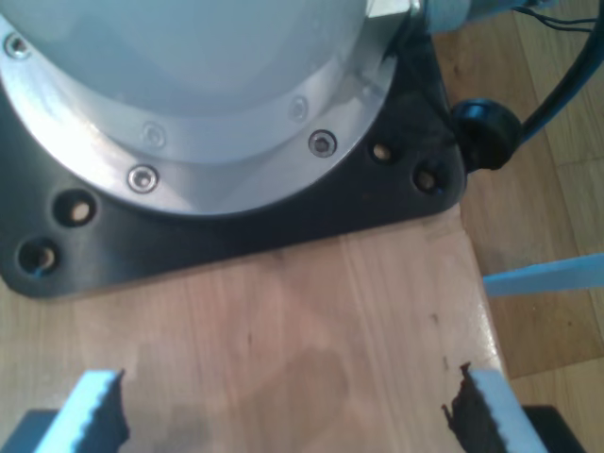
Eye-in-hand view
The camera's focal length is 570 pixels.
(1) What's the as-the-crow-flies distance from the arm base plate at 237,227 to the spot at 22,352 in meters?
Solution: 0.075 meters
(2) What's the as-the-crow-flies distance from the spot at 499,253 to the spot at 227,48 in meters?
Solution: 0.976 meters
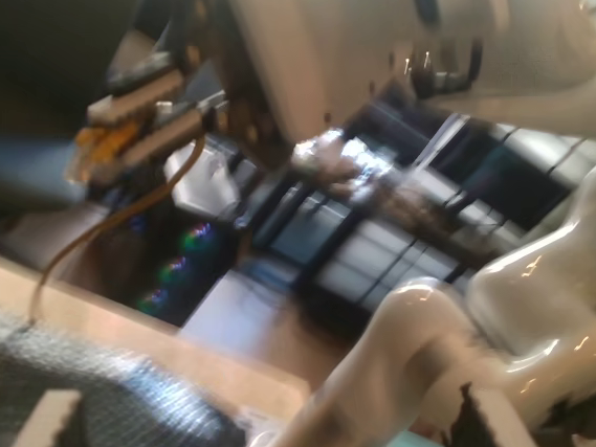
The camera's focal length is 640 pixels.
(3) What's the as-the-crow-flies distance from the spot at 422,253 to the spot at 183,261 in meters?
Solution: 1.555 meters
(4) What's the as-the-crow-flies distance from the spot at 8,237 to the spot at 449,332 in meters?
Solution: 1.782 meters
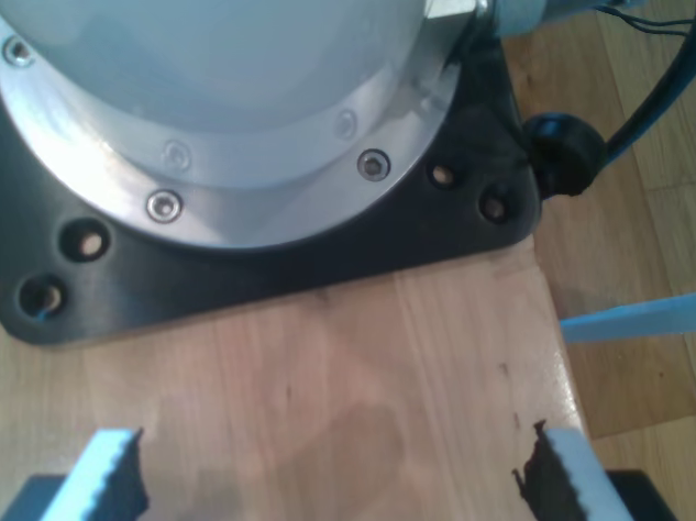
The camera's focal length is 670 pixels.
(5) What's the as-the-crow-flies distance from the black base plate at 461,217 to the spot at 562,481 in meters?
Solution: 0.090 meters
(6) What's the as-the-crow-flies distance from the spot at 324,262 to the spot at 360,44 in meters?
Solution: 0.088 meters
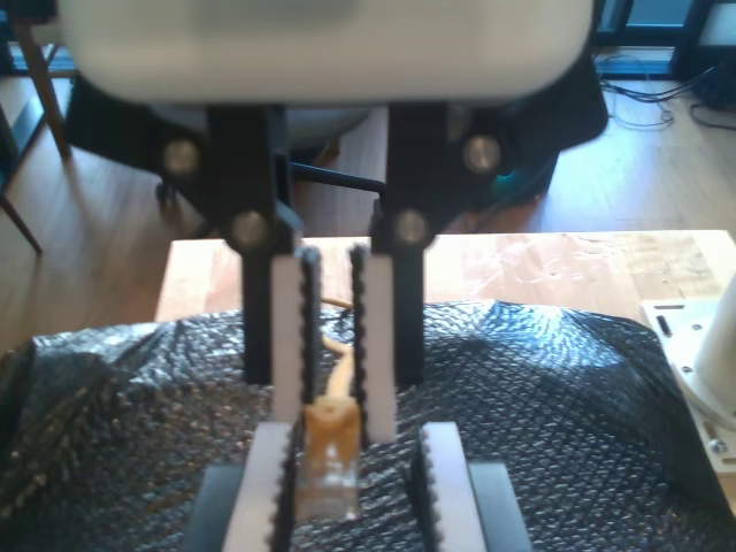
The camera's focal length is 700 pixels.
(7) What's the as-the-crow-flies distance from the spot at 138,176 to the plug at 327,476 in meters?
Solution: 2.025 meters
(8) What's the as-the-crow-flies distance from the spot at 404,392 to the spot at 628,16 in meters?
Solution: 2.642 meters
